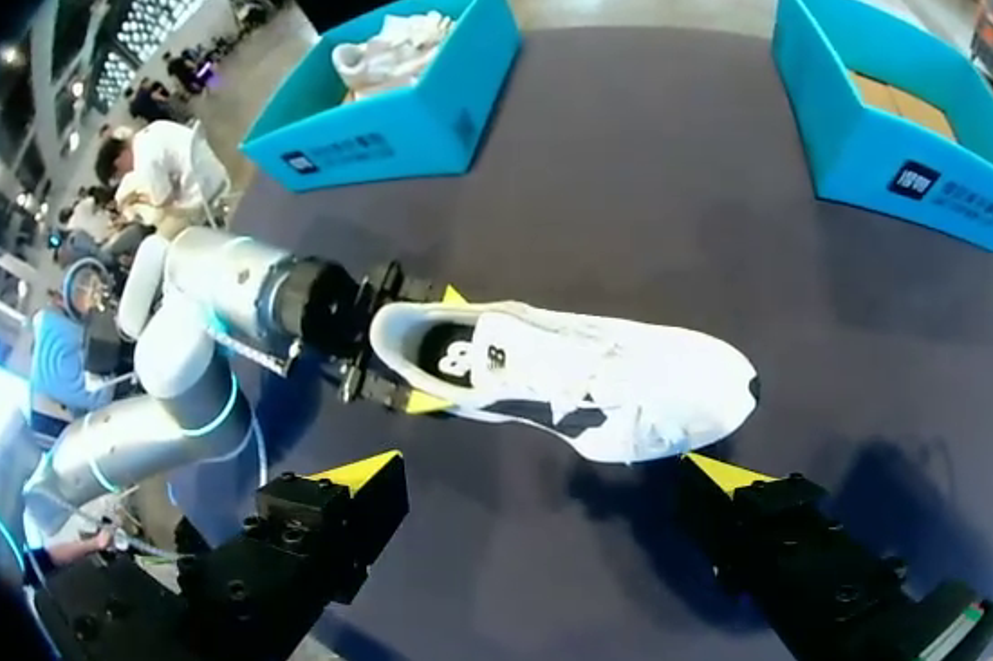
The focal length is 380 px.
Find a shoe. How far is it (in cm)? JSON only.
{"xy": [629, 391], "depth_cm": 24.2}
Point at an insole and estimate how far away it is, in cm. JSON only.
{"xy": [443, 351], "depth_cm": 31.5}
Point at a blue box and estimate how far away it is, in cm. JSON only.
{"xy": [315, 139], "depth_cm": 38.4}
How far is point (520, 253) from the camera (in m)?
0.380
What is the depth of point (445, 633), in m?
0.278
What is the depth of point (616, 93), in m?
0.422
